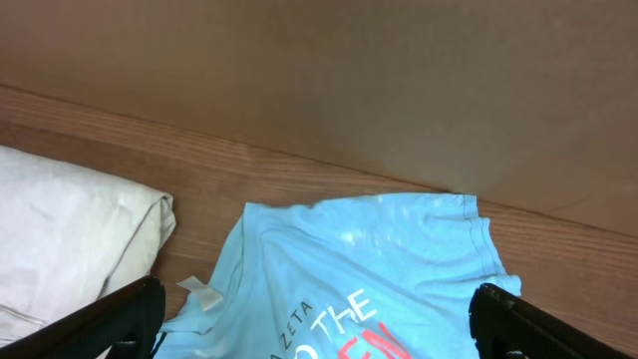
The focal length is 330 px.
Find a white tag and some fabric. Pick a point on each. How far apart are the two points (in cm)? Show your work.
White tag: pixel (206, 295), depth ≈ 37.3 cm
Fabric: pixel (349, 275), depth ≈ 40.5 cm
Difference in the image plane ≈ 16.8 cm
Depth difference = 40.5 - 37.3 = 3.2 cm
Total distance = sqrt(difference in the image plane^2 + depth difference^2) = sqrt(16.8^2 + 3.2^2) = 17.1 cm
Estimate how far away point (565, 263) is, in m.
0.447
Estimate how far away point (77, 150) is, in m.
0.424
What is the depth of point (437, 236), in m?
0.439
